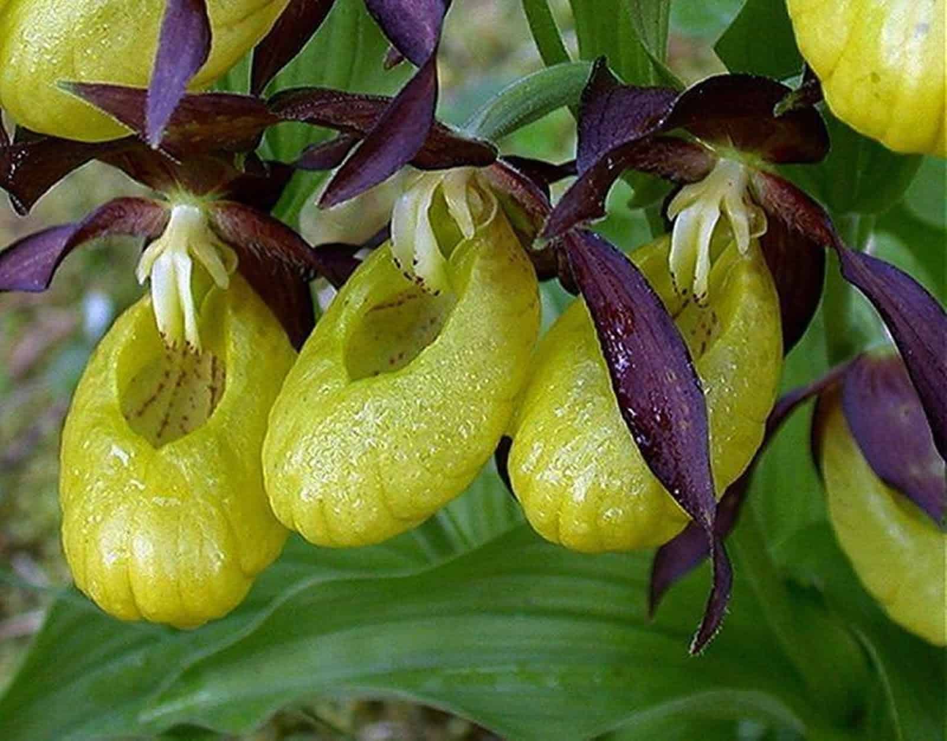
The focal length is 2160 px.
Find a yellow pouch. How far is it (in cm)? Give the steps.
Location: (173, 461)
Endpoints: (142, 618), (211, 288)
Size in the image = sqrt((211 - 142)^2 + (618 - 288)^2) = 337 px
Physical size ≈ 3.6 cm
Depth = focal length * physical size / size in the image = 2160 * 3.6 / 337 = 23.1 cm
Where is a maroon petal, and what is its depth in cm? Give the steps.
Location: (653, 392)
Endpoints: (591, 233), (719, 625)
Size in the image = sqrt((719 - 591)^2 + (625 - 233)^2) = 412 px
Physical size ≈ 4.0 cm
Depth = focal length * physical size / size in the image = 2160 * 4.0 / 412 = 21.0 cm
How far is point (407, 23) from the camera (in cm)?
19.3
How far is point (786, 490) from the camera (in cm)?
30.7
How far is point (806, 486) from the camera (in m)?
0.306
